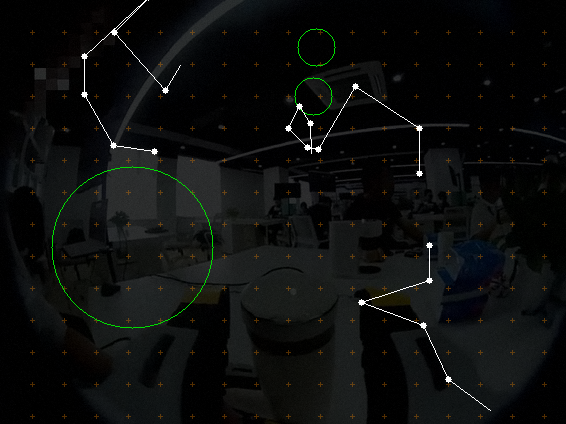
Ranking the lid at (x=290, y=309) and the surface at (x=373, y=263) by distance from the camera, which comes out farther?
surface at (x=373, y=263)

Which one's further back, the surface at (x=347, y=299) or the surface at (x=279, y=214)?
surface at (x=279, y=214)

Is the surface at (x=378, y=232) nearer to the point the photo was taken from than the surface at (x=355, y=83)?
Yes

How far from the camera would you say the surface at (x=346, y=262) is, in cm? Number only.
66.6

